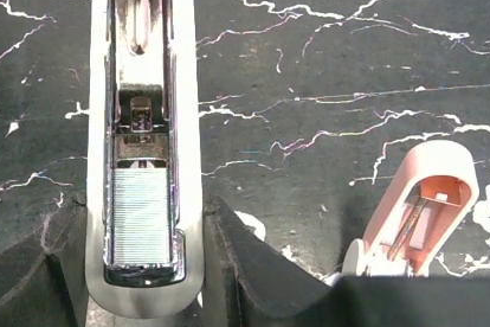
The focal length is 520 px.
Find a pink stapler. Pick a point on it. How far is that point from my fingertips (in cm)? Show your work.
Where the fingertips would meet: pixel (146, 204), depth ≈ 14.9 cm
Pink stapler: pixel (432, 192), depth ≈ 16.8 cm
Forward = object depth - fingertip depth = 16.8 - 14.9 = 1.9 cm
Right of the fingertips ≈ 9.3 cm
Down from the fingertips ≈ -0.2 cm
Straight-line distance = √(forward² + right² + down²) = √(1.9² + 9.3² + (-0.2)²) = 9.5 cm
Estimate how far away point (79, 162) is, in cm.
24.8
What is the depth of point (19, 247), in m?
0.10
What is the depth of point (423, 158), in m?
0.17
